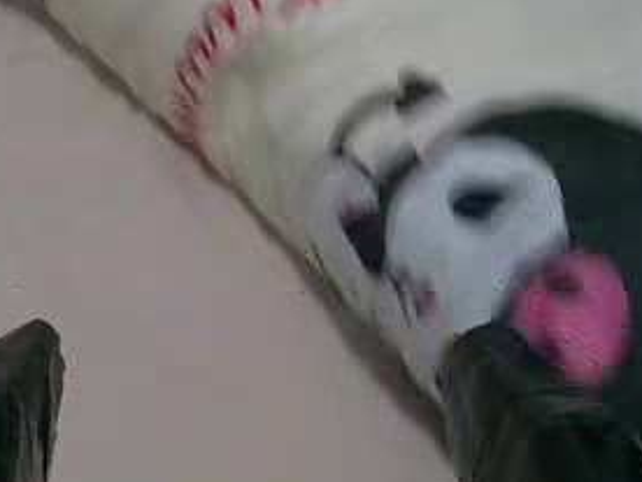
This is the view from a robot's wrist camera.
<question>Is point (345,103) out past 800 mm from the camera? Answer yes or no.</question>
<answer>no</answer>
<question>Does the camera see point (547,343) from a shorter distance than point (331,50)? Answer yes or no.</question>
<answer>yes</answer>
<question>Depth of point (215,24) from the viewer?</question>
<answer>Roughly 425 mm.</answer>
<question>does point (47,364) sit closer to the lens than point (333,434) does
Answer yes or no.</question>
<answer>yes</answer>
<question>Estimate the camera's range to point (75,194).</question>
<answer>The camera is 441 mm from point (75,194).</answer>
